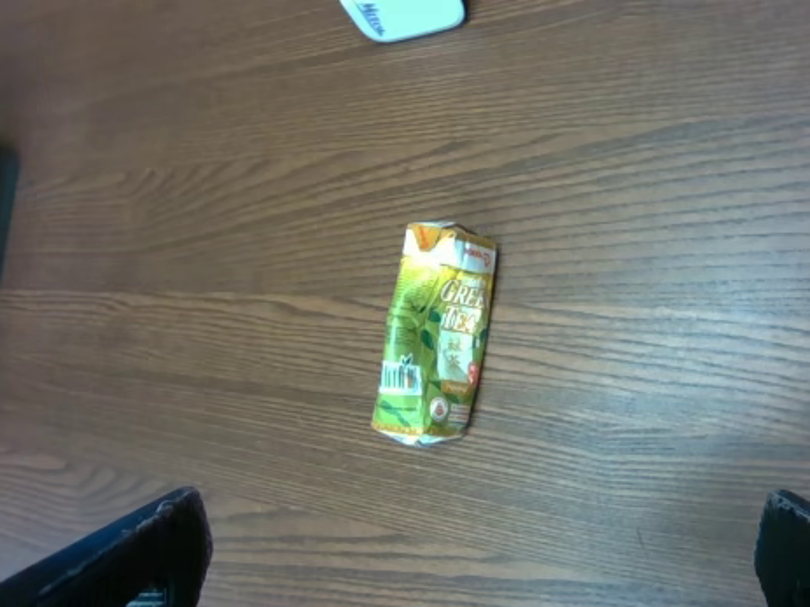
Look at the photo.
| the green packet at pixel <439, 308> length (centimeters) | 13.4 |
